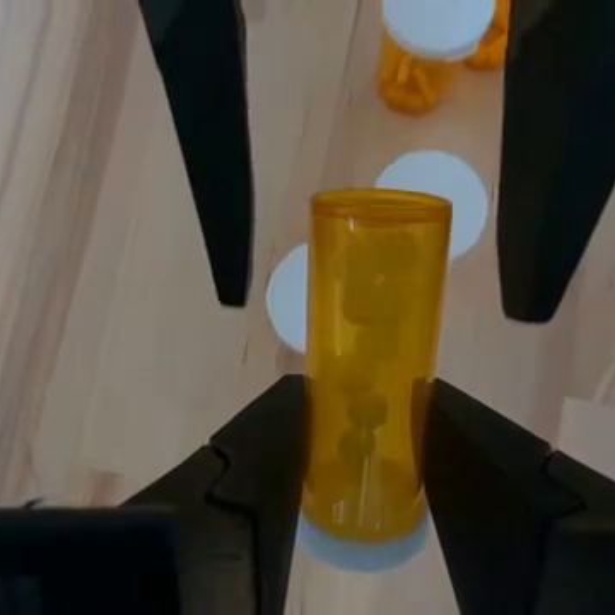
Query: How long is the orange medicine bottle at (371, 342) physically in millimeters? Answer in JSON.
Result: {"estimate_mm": 60}
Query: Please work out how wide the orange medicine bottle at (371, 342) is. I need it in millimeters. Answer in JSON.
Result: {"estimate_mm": 21}
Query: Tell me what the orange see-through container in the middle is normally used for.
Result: It is normally used to hold pills or other medicine.
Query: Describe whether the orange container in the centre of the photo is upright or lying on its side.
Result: Upright.
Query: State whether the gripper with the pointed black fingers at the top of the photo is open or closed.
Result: The gripper is open, with a wide gap between its fingers.
